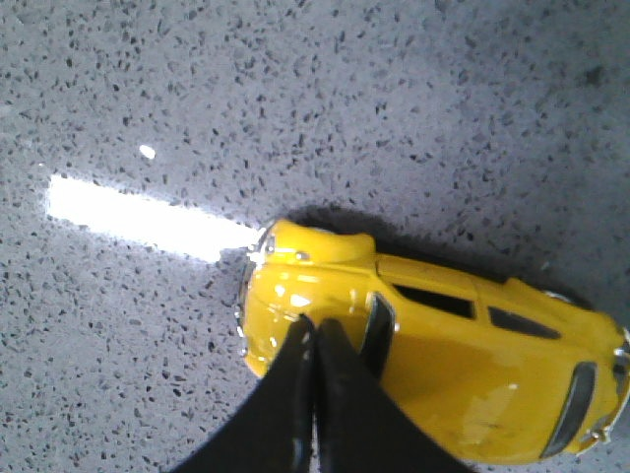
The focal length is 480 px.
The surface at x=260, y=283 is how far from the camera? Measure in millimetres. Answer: 122 millimetres
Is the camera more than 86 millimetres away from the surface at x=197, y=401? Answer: yes
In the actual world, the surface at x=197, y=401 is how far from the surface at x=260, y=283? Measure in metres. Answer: 0.065 metres
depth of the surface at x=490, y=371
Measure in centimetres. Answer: 11.2 centimetres
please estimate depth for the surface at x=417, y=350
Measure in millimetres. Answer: 110 millimetres
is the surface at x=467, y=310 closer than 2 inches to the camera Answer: no
